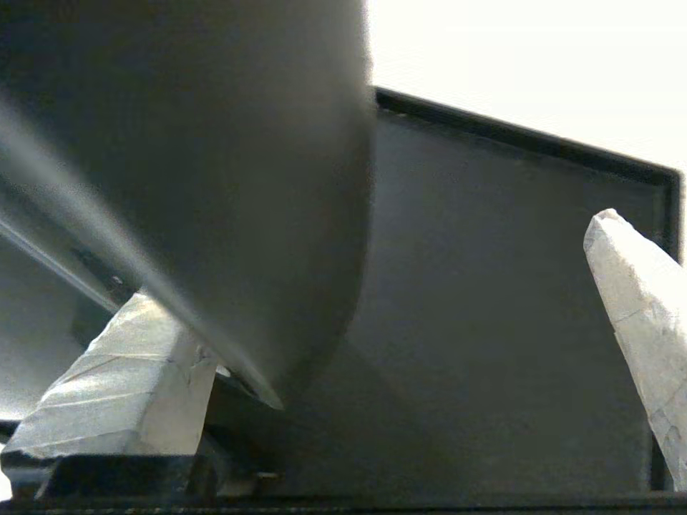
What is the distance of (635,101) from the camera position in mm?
271

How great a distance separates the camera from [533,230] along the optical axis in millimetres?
225

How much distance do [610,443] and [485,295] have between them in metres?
0.080

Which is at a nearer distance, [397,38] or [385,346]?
[385,346]

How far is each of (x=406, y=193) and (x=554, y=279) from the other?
8.4 centimetres

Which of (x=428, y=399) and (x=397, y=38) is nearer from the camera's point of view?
(x=428, y=399)

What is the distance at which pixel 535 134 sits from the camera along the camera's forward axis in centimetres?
24.5

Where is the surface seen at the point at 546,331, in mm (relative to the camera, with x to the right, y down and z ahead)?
(93, 34, 204)

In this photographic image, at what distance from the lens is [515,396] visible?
0.193m

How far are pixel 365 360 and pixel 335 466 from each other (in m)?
0.044

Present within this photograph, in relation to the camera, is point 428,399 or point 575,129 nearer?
point 428,399

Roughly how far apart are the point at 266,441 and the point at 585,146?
220mm

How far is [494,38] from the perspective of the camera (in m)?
0.295

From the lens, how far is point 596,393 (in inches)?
7.54

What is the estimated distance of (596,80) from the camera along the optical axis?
0.278 meters

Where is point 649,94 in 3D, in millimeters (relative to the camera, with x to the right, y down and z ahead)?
(192, -103, 274)

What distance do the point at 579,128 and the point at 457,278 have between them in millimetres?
129

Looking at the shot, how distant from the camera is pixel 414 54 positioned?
28.8 cm

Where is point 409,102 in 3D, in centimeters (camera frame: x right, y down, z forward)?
(3.7, -8.6, 25.3)

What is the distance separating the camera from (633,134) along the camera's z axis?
25.9 centimetres

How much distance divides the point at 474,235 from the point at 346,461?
120 millimetres
